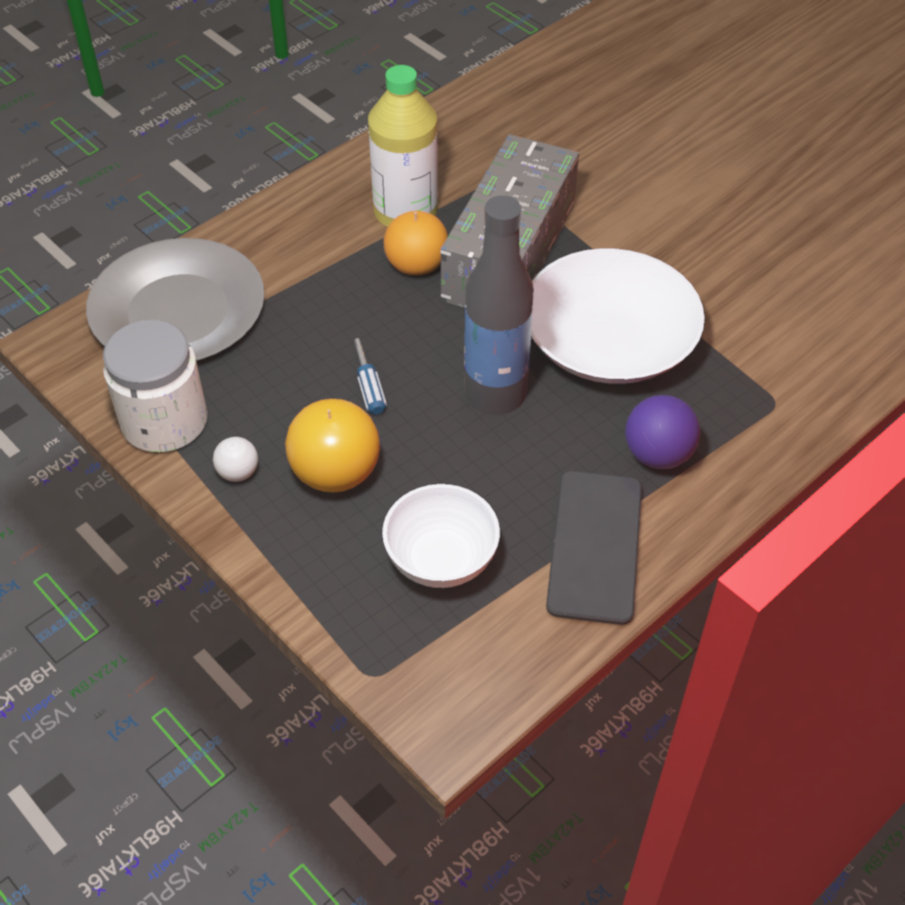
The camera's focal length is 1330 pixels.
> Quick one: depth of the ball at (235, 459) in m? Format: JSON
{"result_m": 1.18}
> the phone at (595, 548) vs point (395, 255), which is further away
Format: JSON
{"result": "point (395, 255)"}
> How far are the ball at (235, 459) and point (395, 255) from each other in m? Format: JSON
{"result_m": 0.29}
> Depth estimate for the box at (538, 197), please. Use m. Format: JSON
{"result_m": 1.33}
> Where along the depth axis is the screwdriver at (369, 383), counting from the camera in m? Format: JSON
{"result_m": 1.25}
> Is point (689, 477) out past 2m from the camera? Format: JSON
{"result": false}
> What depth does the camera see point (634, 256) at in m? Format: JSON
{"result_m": 1.33}
